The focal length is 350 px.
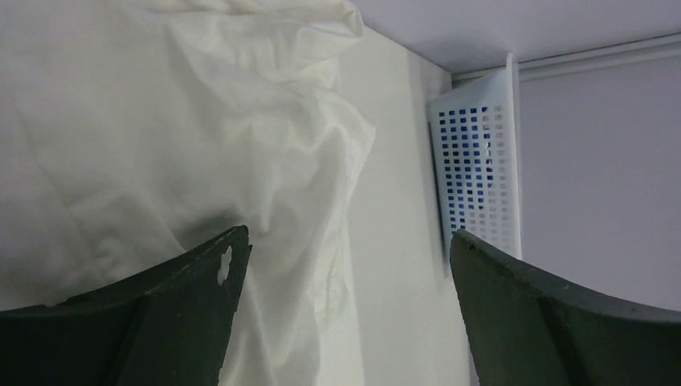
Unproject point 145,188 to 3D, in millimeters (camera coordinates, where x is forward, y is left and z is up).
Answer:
(120, 70, 2)

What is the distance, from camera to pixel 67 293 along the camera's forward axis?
3.89 inches

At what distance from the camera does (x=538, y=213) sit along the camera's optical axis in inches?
25.68

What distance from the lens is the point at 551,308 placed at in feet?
0.24

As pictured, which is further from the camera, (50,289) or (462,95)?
(462,95)

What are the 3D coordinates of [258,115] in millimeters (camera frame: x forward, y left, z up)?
(164, 42, 37)

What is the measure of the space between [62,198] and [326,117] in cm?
13.6

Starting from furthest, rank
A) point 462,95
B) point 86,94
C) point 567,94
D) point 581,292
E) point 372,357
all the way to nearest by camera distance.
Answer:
1. point 567,94
2. point 462,95
3. point 372,357
4. point 86,94
5. point 581,292

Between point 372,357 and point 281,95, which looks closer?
point 281,95

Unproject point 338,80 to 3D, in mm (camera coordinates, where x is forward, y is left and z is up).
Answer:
(237, 5, 76)

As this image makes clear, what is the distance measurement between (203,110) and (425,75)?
0.38 metres

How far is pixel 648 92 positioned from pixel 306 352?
0.66 meters

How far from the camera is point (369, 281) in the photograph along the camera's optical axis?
28.2cm

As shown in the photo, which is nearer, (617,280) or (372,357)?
(372,357)

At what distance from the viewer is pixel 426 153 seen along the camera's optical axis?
1.481 feet

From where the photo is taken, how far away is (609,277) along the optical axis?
0.62 m

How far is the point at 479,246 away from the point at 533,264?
0.65 meters

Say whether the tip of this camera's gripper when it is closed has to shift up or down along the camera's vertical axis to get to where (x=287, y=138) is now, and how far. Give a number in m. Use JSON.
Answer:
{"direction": "up", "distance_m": 0.048}

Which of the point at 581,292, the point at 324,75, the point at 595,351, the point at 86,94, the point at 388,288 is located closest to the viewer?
the point at 595,351

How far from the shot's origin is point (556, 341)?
0.07 metres

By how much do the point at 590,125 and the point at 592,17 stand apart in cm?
28.6

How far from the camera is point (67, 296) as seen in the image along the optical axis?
0.10m

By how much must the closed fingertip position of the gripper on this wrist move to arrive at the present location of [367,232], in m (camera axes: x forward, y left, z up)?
(0.132, -0.017, -0.012)

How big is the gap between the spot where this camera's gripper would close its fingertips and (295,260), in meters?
0.05

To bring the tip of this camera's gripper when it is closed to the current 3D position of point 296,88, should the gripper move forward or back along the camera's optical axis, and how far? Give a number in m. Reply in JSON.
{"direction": "forward", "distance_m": 0.041}

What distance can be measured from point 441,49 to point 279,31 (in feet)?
1.01

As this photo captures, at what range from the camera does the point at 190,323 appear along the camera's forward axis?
3.82 inches
